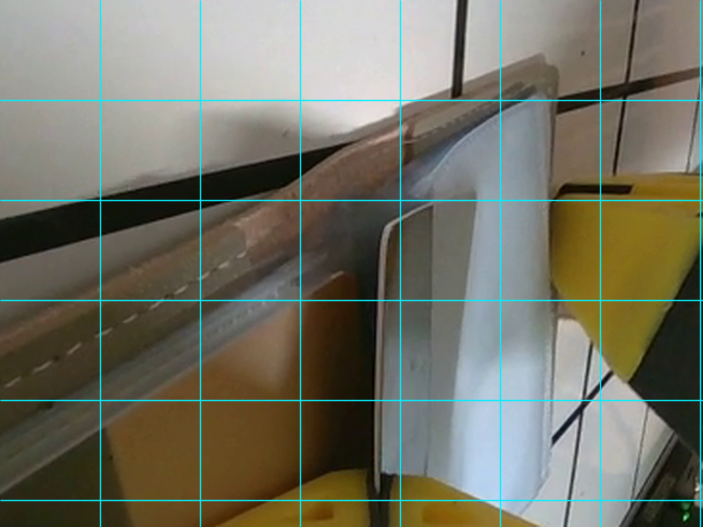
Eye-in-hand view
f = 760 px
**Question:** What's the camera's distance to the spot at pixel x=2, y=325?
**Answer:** The depth is 6.9 cm.

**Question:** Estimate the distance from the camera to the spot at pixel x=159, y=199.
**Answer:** Around 8.1 cm.

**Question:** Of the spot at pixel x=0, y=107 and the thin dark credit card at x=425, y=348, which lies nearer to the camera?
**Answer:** I'd say the spot at pixel x=0, y=107.

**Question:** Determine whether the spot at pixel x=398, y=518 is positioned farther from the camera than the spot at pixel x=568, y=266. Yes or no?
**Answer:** no

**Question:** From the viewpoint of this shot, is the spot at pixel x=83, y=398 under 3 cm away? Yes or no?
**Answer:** no

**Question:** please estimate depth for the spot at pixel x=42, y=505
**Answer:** Maybe 6.7 cm.

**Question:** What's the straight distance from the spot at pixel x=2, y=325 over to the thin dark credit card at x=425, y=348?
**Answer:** I'd say 6.9 cm.

